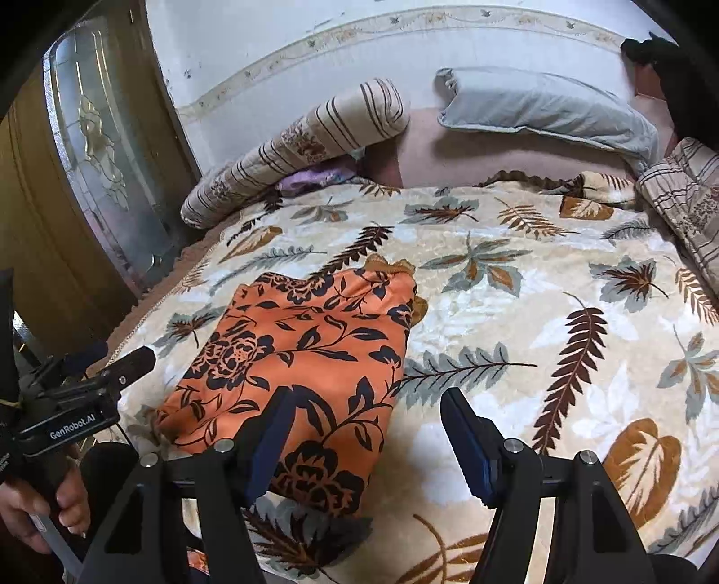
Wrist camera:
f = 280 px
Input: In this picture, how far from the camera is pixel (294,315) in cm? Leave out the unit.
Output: 29.1
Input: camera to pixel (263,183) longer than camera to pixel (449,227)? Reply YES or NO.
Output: YES
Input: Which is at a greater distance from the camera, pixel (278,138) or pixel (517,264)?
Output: pixel (278,138)
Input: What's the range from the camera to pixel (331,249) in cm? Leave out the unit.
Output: 49.1
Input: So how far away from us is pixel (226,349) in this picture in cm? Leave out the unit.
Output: 25.4
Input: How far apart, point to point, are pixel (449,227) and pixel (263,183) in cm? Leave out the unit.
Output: 50.2
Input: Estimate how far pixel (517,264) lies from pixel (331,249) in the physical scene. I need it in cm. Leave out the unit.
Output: 31.9
